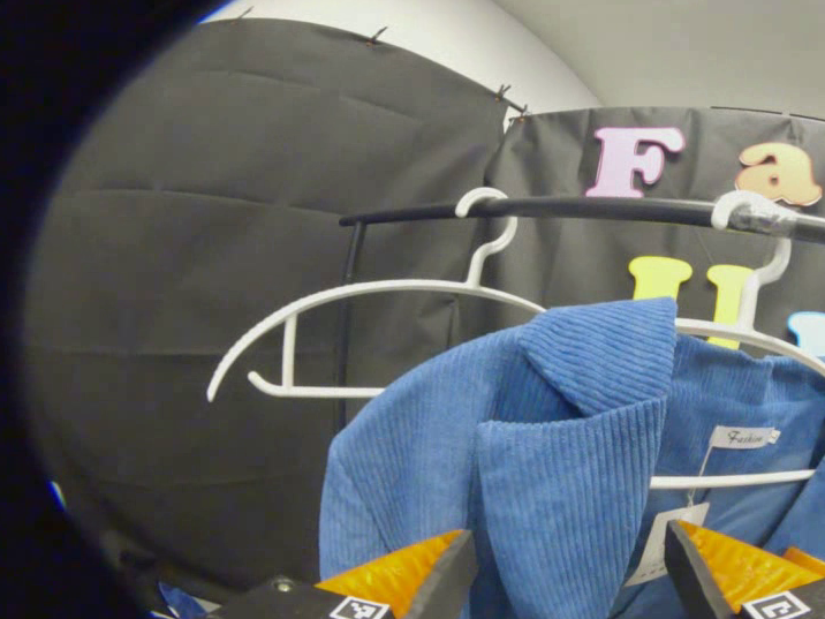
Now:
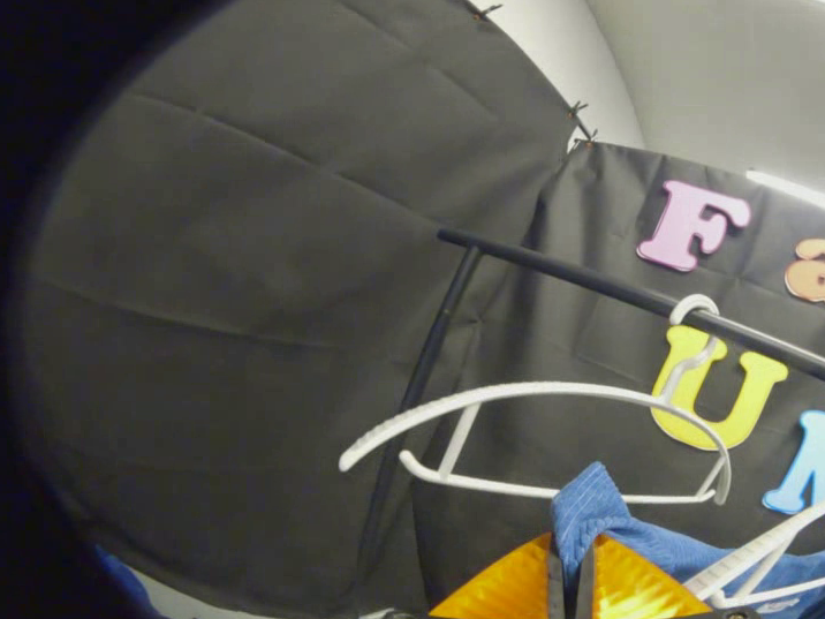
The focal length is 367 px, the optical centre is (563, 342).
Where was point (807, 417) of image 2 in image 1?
[795, 321]
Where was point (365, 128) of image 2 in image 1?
[303, 163]
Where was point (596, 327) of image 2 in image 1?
[560, 278]
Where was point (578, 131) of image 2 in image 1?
[511, 111]
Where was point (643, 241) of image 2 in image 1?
[588, 189]
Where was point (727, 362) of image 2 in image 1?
[695, 281]
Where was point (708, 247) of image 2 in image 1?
[650, 178]
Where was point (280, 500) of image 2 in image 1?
[314, 496]
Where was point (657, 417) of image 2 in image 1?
hidden
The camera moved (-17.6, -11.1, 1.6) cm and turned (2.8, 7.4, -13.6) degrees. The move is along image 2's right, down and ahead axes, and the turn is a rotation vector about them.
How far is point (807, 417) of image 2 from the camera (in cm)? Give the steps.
In image 1: (795, 321)
Lens distortion: too large to triangulate
Depth by eye ≈ 73.8 cm
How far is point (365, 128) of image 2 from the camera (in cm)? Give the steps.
In image 1: (303, 163)
Lens distortion: too large to triangulate
Depth by eye ≈ 58.2 cm
